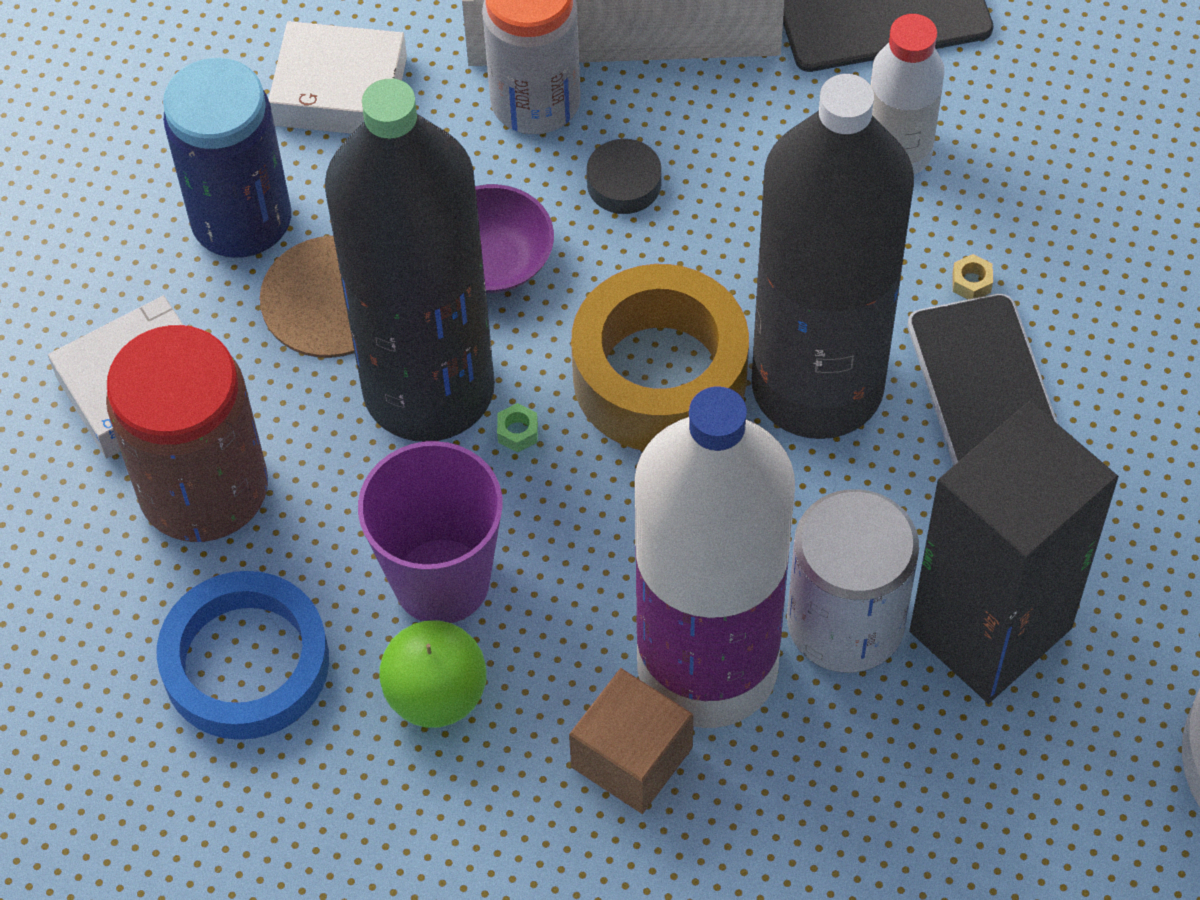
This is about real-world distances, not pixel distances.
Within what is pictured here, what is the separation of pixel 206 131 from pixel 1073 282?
58.4 cm

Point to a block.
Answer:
(631,740)

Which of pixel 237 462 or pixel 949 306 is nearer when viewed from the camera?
pixel 237 462

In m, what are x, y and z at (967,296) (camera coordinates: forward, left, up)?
(1.822, -0.246, 0.103)

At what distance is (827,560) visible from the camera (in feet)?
5.27

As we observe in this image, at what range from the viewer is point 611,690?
5.350ft

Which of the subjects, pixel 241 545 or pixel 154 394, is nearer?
pixel 154 394

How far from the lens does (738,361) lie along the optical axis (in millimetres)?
1749

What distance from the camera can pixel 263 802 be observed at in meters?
1.66

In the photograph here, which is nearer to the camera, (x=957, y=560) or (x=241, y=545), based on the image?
(x=957, y=560)

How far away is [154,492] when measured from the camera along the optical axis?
1.69m

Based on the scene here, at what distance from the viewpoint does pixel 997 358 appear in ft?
5.88

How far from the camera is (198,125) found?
1734 millimetres

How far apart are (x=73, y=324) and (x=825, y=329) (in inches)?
20.44

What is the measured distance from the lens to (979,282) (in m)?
1.82

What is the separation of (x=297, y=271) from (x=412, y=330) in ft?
0.68

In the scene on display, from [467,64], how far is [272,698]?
0.51m

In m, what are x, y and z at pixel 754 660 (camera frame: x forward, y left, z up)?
(1.609, -0.091, -0.124)
